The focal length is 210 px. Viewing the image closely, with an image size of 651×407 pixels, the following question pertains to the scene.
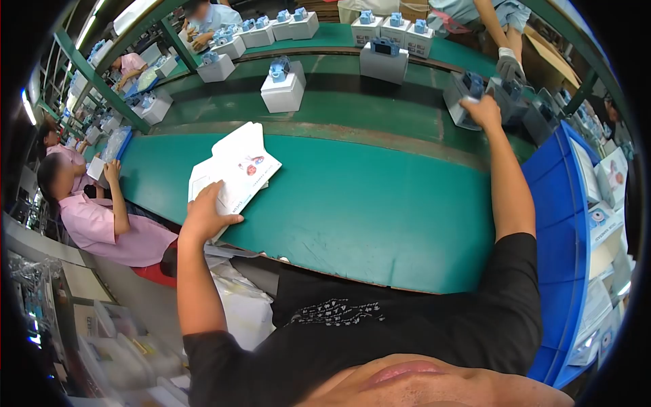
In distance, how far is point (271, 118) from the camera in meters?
0.561

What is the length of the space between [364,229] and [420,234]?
0.120 meters

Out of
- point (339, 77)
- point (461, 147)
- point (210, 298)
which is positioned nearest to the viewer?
point (210, 298)

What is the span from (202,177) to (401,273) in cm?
54.2

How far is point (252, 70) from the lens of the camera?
745 millimetres

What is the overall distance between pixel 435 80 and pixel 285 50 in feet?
2.046

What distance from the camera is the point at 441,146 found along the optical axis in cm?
45.5

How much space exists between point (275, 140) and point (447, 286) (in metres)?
0.533

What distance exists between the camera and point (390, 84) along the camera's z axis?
1.817ft

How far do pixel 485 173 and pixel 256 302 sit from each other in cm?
94.9

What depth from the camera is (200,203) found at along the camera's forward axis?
14.99 inches

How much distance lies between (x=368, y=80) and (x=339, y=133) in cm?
26.4

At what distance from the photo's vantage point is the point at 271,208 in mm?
451

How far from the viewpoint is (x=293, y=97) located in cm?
51.2

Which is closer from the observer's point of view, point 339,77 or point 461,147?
point 461,147

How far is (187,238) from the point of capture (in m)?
0.319

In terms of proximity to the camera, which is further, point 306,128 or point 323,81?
point 323,81

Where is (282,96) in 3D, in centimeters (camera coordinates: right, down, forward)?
(-11.5, -30.5, 50.9)

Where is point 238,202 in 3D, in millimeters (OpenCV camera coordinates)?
(-193, -12, 447)

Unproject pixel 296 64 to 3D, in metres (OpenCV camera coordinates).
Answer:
(-0.083, -0.430, 0.518)

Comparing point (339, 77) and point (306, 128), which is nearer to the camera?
point (306, 128)

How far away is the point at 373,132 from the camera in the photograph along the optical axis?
487mm

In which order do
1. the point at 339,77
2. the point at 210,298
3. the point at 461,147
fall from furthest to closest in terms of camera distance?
the point at 339,77 > the point at 461,147 > the point at 210,298
